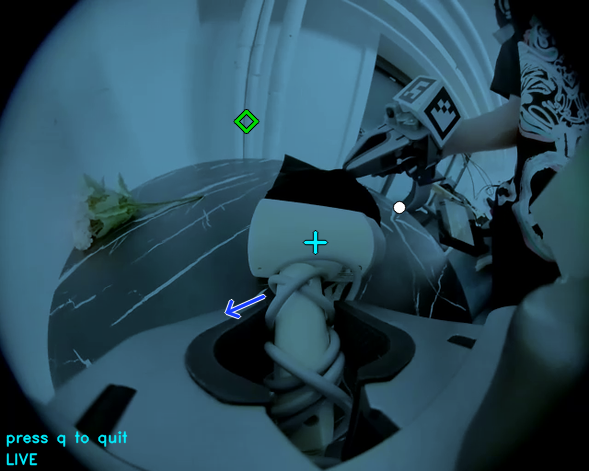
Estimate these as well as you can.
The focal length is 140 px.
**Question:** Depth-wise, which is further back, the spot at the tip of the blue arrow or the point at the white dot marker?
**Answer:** The point at the white dot marker

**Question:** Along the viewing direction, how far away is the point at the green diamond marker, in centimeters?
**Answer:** 53.4 cm

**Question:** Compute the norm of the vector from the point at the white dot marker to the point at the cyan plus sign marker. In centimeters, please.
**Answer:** 39.5 cm

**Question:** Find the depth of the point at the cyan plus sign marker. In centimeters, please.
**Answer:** 11.6 cm

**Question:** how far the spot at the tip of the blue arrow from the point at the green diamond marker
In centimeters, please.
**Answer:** 77.2 cm

